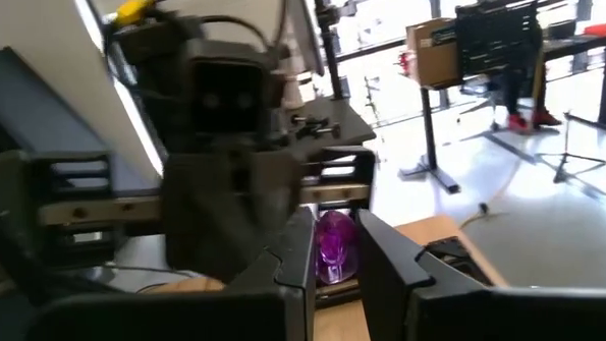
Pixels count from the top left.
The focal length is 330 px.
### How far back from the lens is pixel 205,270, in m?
Maybe 0.156 m.

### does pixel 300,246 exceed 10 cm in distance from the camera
nope

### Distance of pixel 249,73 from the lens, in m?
I'd say 0.185 m.

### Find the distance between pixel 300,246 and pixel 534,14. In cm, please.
Roughly 236.5 cm.

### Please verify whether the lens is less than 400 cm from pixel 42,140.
yep

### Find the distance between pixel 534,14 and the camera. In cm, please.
Roughly 182.3 cm.

